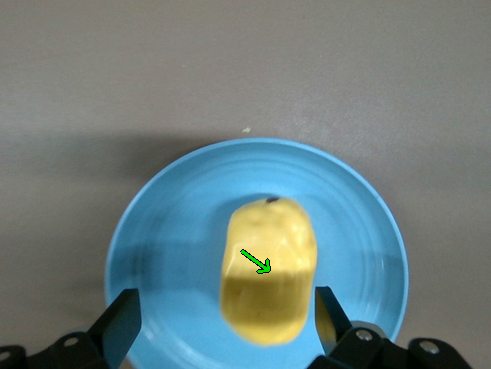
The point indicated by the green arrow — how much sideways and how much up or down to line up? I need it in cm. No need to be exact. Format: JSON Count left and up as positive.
{"left_cm": -2, "up_cm": 1}

